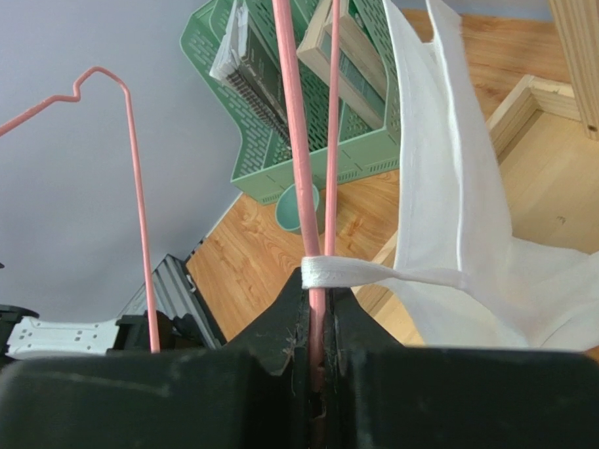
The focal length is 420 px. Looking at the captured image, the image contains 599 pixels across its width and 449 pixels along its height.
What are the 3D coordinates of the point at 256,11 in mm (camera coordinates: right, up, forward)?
(-66, 337, 671)

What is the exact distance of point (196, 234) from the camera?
996 millimetres

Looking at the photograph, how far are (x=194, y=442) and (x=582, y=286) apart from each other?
0.448 metres

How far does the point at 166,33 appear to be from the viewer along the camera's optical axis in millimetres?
785

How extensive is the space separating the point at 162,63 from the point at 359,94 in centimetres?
39.3

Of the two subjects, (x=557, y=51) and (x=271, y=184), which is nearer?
(x=557, y=51)

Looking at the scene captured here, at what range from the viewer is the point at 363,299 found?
21.67 inches

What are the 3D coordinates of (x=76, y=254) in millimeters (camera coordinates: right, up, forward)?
(-462, -63, 903)

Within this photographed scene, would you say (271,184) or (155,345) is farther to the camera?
(271,184)

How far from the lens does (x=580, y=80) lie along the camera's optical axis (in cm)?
40.4

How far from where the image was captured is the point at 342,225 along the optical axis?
0.680m

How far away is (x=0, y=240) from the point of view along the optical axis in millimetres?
832

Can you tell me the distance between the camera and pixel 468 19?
0.715 metres

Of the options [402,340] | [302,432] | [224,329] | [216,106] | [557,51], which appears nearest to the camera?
[302,432]

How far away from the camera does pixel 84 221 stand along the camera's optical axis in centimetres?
88.1

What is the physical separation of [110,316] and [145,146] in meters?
0.420

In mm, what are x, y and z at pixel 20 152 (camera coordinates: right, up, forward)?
(-496, 129, 778)

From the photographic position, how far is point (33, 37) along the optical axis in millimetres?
710

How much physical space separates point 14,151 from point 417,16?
78.8cm

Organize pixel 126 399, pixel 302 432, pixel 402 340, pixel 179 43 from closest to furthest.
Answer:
pixel 126 399 → pixel 302 432 → pixel 402 340 → pixel 179 43

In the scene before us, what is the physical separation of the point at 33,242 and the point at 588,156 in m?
0.948

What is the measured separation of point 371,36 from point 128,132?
1.638 feet

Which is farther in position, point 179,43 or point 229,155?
point 229,155
